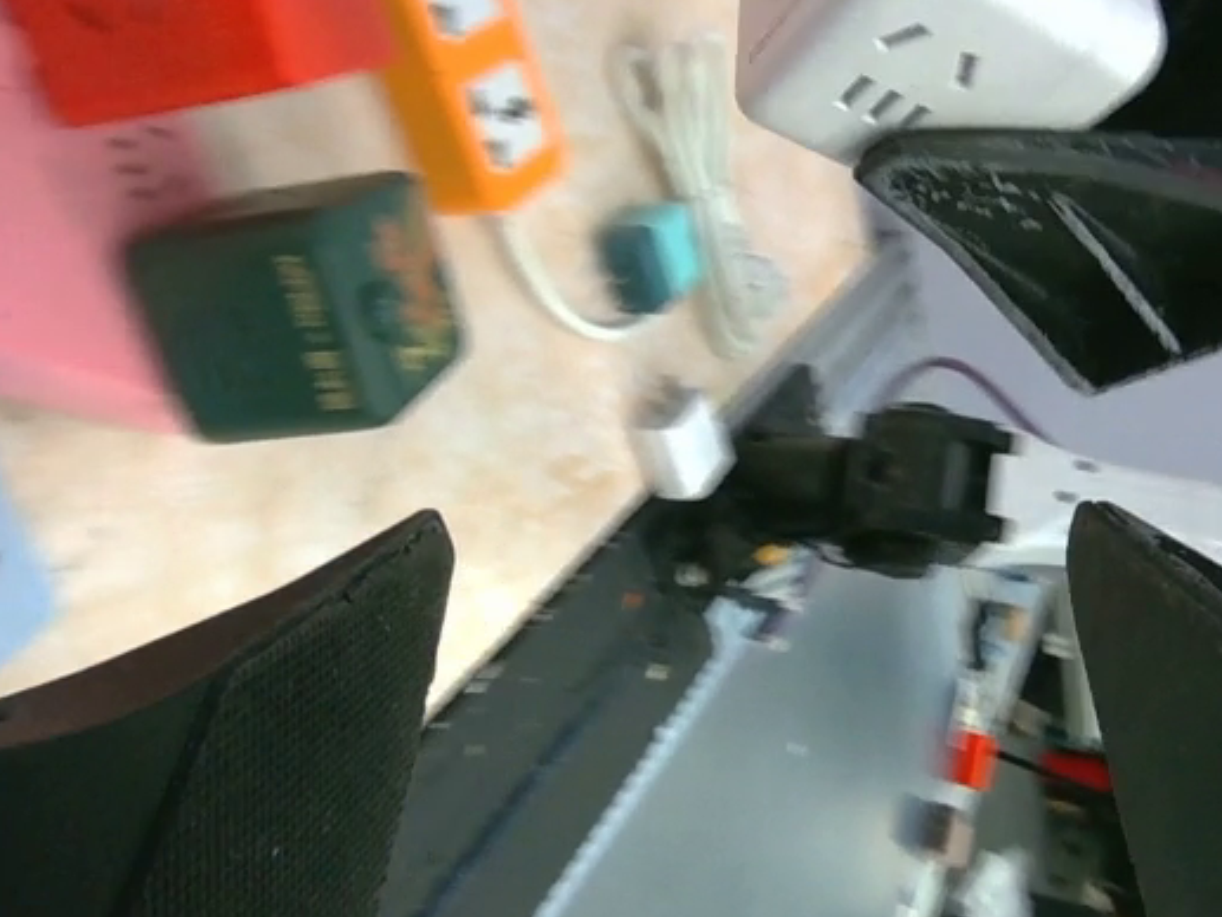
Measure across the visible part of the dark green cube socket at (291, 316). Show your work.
Real size ≈ 7.3 cm
Opposite edges: (161, 360), (443, 266)
Size in pixels = √((443 − 161)² + (360 − 266)²) = 297 px
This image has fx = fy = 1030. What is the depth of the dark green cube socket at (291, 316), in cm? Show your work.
Distance = focal length × real size / size in pixels = 1030 × 7.3 / 297 = 25.3 cm
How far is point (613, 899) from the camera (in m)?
0.502
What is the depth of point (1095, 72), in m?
0.174
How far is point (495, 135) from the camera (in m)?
0.377
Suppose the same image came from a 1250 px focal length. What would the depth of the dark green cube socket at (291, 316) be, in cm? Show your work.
Distance = focal length × real size / size in pixels = 1250 × 7.3 / 297 = 30.7 cm
